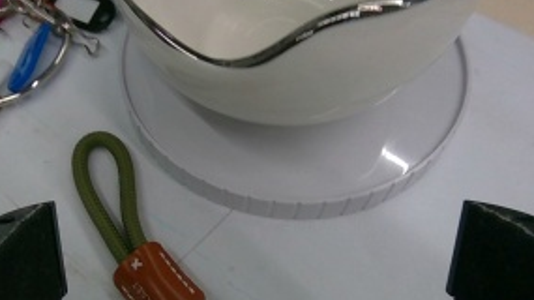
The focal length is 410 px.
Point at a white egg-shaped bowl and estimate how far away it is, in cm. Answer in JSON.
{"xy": [287, 49], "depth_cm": 11.1}
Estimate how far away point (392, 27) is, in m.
0.107
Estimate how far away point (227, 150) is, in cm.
17.6
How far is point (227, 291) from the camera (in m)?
0.163
